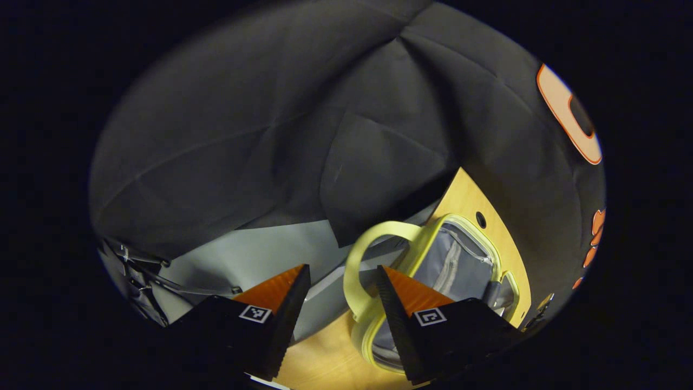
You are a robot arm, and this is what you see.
Prompt: Tell me by how much point [240, 287] is farther from the camera than point [396, 288]. Answer in inches.
Response: Roughly 21.1 inches

Prompt: Tell me by how much point [493, 204] is farther from the camera than point [435, 299]. Answer in inches.
Response: Roughly 14.7 inches

Prompt: Tell me by how much point [424, 177] is farther from the camera than point [275, 319]. Answer in inches.
Response: Roughly 21.0 inches

Prompt: How much distance lies between point [435, 299] and point [424, 177], point to point in inches?
Response: Roughly 23.3 inches

Prompt: How far back from the lens is point [254, 96] in inches?
Response: Roughly 11.1 inches

